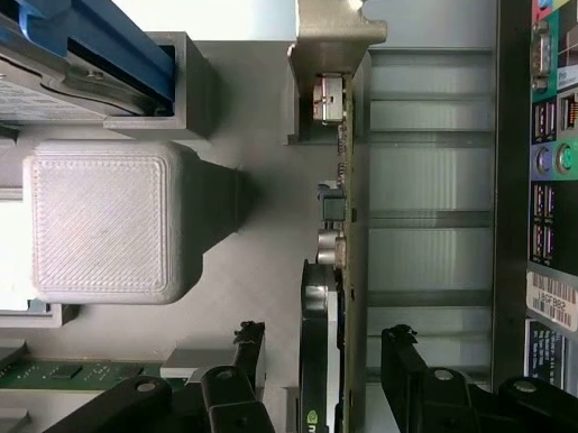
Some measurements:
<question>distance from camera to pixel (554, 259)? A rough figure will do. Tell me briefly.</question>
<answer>7 in.</answer>
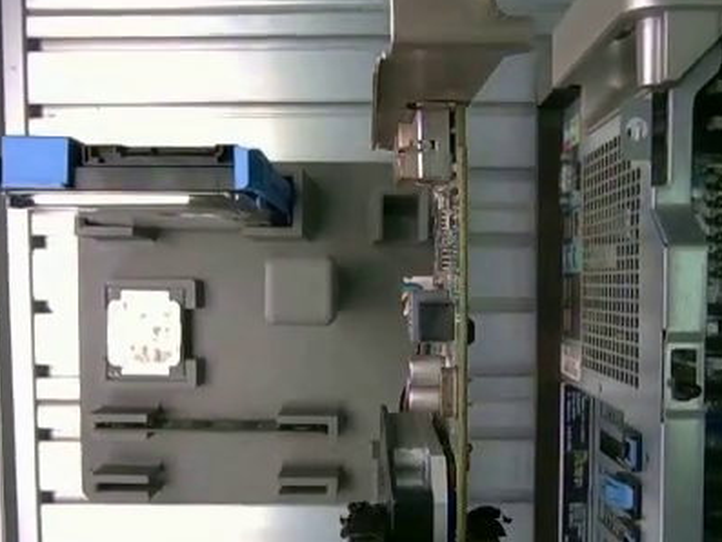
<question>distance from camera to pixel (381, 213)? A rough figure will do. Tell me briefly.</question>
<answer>16 in.</answer>
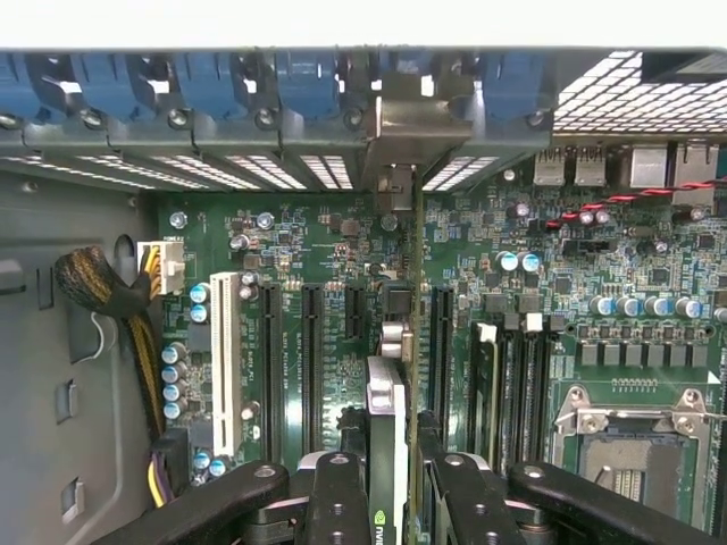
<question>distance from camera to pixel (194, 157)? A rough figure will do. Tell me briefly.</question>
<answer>5 in.</answer>
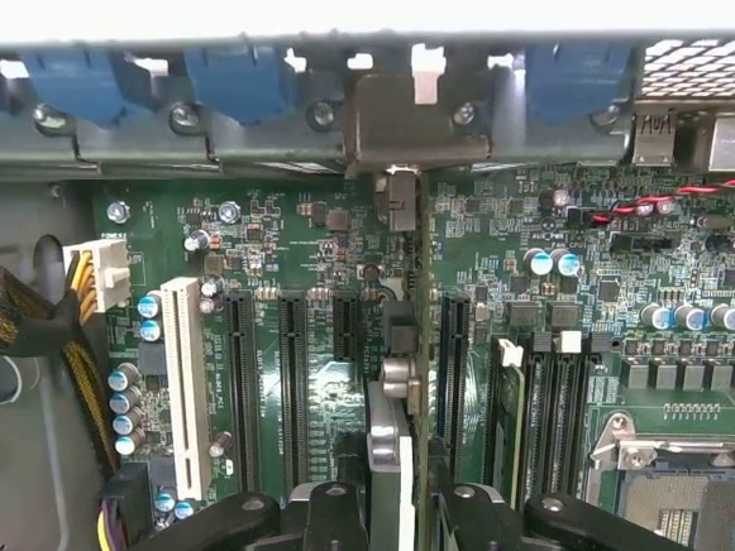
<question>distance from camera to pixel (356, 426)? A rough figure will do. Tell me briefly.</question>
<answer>8 in.</answer>
